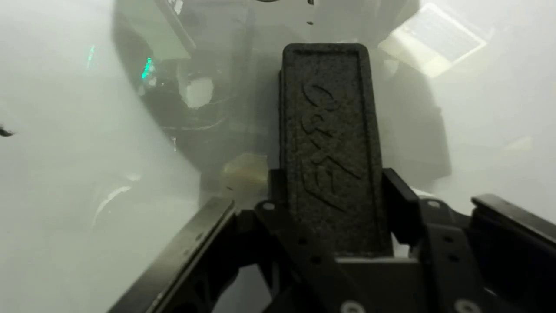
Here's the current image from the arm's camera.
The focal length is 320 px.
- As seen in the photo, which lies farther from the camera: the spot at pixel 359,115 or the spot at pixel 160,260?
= spot at pixel 359,115
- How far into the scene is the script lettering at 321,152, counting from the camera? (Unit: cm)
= 15.1
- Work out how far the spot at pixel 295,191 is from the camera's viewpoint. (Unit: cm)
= 14.3
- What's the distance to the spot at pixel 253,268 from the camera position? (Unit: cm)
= 16.6
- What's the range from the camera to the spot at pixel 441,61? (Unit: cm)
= 21.8
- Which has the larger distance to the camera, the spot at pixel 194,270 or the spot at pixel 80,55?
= spot at pixel 80,55
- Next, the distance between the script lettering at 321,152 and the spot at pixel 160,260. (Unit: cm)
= 8.6
